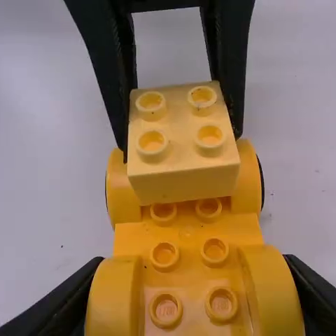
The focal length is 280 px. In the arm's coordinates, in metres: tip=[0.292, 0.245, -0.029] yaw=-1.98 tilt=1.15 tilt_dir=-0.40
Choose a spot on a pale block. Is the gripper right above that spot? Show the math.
Pale block: pixel (181, 140)
Where the gripper would land: (197, 272)
Gap right in the picture ~ -0.004 m
Gap up in the picture ~ 0.028 m
Picture right, in the arm's axes = (cos(yaw), sin(yaw)) = (cos(-1.98), sin(-1.98)) = (-0.398, -0.917)
Picture up, in the arm's axes = (-sin(yaw), cos(yaw)) = (0.917, -0.398)
Move = gap right * picture right + gap up * picture up = -0.004 * (-0.398, -0.917) + 0.028 * (0.917, -0.398) = (0.027, -0.007) m
New position = tip + move = (0.292, 0.245) + (0.027, -0.007) = (0.319, 0.238) m
Distance to move = sqrt(0.027**2 + (-0.007)**2) = 0.028 m
Lined up (within 0.02 m)? 0.028 >= 0.02, so no
